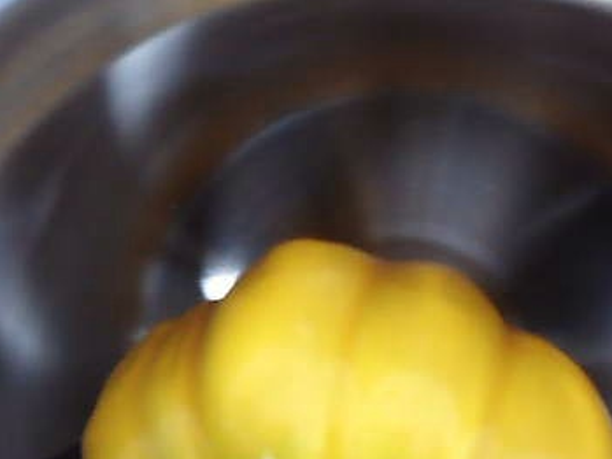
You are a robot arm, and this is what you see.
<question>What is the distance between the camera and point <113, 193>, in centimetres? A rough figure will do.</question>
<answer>Roughly 14 centimetres from the viewpoint.</answer>
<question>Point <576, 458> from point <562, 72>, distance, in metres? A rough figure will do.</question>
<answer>They're about 0.06 metres apart.</answer>
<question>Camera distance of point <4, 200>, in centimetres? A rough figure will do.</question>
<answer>Depth: 12 centimetres.</answer>
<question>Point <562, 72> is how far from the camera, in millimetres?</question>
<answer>121 millimetres, roughly.</answer>
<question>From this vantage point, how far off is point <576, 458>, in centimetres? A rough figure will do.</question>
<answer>It's 8 centimetres away.</answer>
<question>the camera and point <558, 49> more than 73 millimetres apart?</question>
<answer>yep</answer>
